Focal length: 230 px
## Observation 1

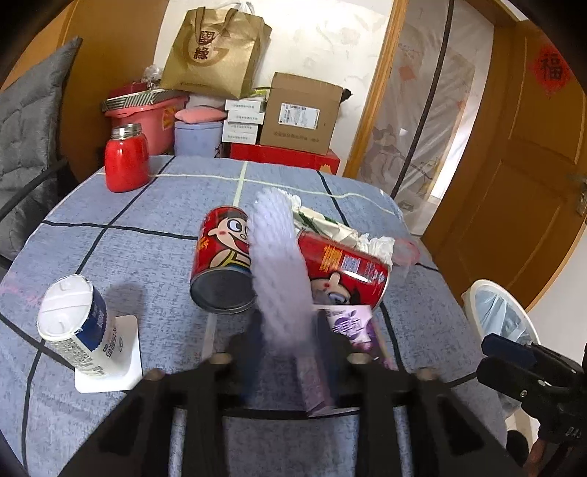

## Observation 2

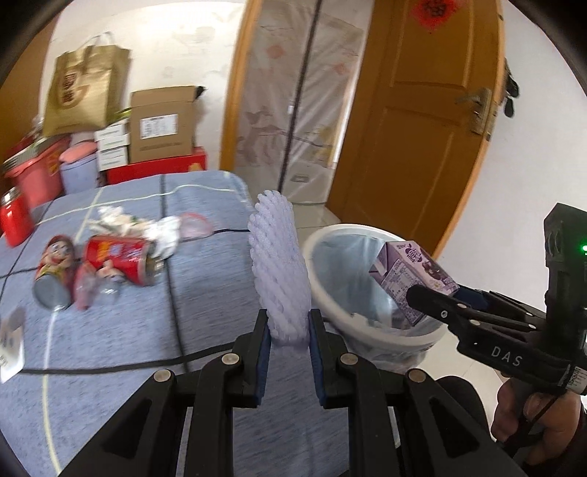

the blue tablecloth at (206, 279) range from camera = 22.9 centimeters
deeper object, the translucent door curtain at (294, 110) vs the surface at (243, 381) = the translucent door curtain at (294, 110)
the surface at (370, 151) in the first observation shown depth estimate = 112.9 centimeters
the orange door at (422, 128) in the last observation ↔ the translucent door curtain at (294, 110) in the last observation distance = 76.4 centimeters
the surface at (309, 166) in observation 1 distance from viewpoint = 76.1 centimeters
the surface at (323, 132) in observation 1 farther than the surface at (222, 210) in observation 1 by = 49.9 centimeters
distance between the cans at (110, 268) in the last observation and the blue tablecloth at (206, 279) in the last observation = 10.6 centimeters
